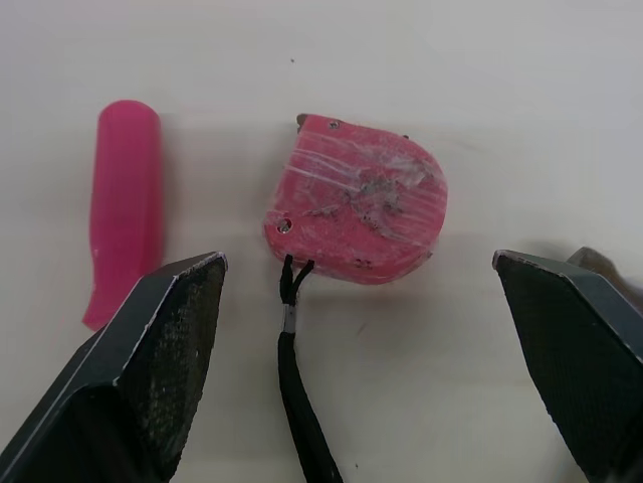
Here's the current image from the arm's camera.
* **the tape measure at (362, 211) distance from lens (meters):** 0.131
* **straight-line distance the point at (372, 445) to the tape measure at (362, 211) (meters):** 0.070
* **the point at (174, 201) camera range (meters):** 0.148
